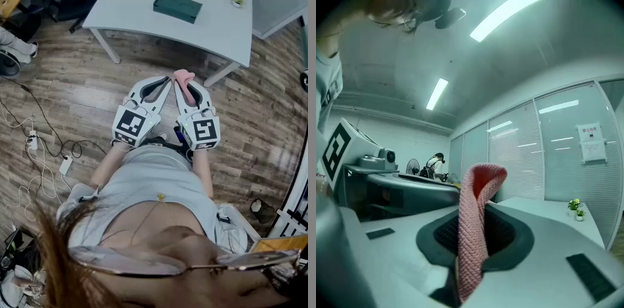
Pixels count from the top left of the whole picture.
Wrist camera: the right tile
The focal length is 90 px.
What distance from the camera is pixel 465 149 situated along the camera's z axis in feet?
8.430

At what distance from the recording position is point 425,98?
253.1 cm

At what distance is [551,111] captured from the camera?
3.089ft

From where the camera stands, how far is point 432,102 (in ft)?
6.845

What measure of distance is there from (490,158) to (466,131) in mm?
1236

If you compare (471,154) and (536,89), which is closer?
(536,89)

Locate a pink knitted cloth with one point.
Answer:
[472, 231]

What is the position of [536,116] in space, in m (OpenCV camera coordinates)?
(1.001, -0.579, 1.128)

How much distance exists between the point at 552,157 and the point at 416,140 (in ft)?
11.929

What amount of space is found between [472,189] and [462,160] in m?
2.581

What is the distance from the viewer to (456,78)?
6.728ft

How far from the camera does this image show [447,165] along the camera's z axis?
134.47 inches

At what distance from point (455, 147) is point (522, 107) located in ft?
7.720

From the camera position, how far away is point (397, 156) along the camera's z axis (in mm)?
2593

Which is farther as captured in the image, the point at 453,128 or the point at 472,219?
the point at 453,128

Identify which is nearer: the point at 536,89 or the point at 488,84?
the point at 536,89

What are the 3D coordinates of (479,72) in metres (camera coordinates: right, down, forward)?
(0.185, -2.042, 1.841)

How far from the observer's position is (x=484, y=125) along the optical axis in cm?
206.1
